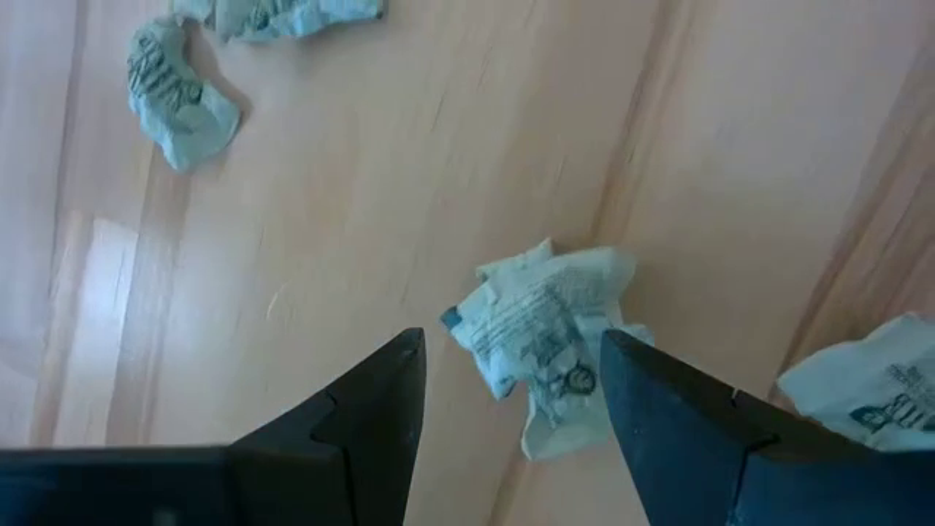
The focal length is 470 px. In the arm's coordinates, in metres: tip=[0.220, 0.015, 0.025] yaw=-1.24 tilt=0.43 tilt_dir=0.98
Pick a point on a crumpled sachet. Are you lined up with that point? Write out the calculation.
Crumpled sachet: at (545, 339)
Spot straight below the gripper: (524, 342)
Gap right in the image: about 0.004 m
Gap up in the image: about 0.001 m
Image right, in the arm's axes = (cos(yaw), sin(yaw)) = (cos(-1.24), sin(-1.24)) = (0.325, -0.946)
Image up, in the arm's axes = (-sin(yaw), cos(yaw)) = (0.946, 0.325)
Move = gap right * image right + gap up * image up = 0.004 * (0.325, -0.946) + 0.001 * (0.946, 0.325) = (0.002, -0.003) m
Goal = tip + move = (0.220, 0.015) + (0.002, -0.003) = (0.222, 0.012) m
Distance to move = sqrt(0.002^2 + (-0.003)^2) = 0.004 m
Lined up (within 0.02 m)? 0.004 < 0.02, so yes
